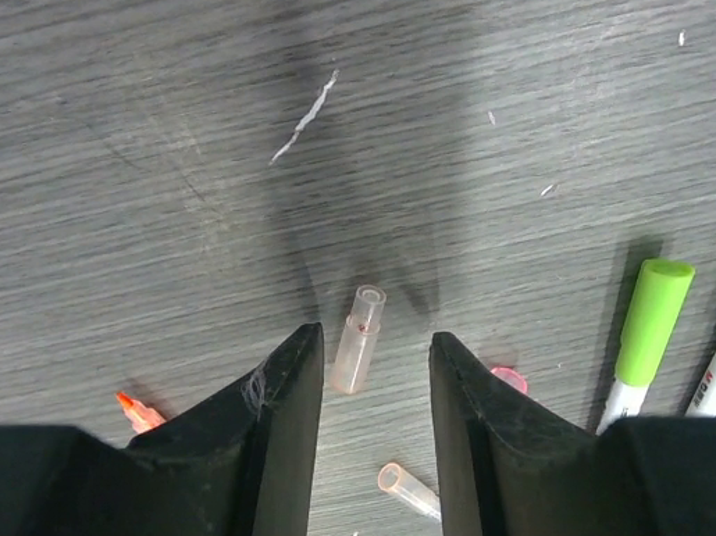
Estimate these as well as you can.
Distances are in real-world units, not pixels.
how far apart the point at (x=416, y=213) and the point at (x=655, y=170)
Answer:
6.0 cm or so.
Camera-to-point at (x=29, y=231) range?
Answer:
Depth: 13.2 cm.
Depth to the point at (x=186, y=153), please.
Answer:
The depth is 12.3 cm.
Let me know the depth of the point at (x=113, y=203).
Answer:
It's about 12.9 cm away.
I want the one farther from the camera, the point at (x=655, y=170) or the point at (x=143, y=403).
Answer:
Looks like the point at (x=143, y=403).
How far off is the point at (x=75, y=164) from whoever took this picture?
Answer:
About 12.3 cm.
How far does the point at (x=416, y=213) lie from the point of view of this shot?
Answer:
Depth: 13.4 cm.
